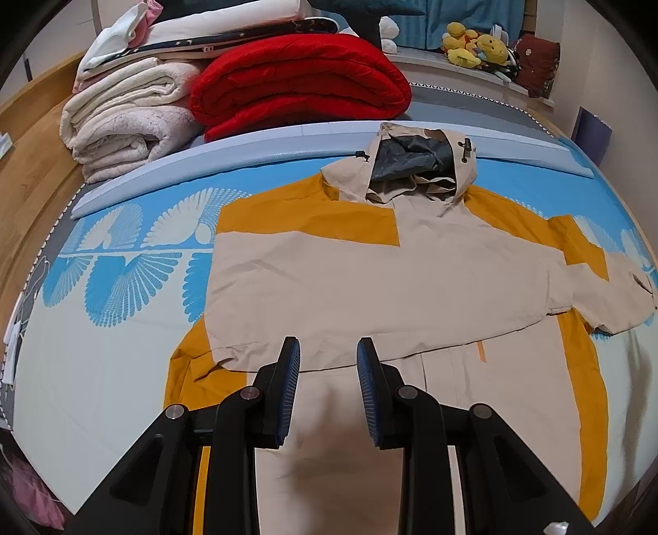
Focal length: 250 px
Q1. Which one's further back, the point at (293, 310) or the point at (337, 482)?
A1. Probably the point at (293, 310).

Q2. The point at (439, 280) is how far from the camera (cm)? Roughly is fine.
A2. About 30 cm from the camera.

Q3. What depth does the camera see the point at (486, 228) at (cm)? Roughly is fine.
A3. 35 cm, roughly.

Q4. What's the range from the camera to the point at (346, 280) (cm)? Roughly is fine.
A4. Somewhere near 30 cm.

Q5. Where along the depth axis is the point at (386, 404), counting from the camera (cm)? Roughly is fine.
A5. Around 8 cm.

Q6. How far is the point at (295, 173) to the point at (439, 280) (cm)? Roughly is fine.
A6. Around 34 cm.

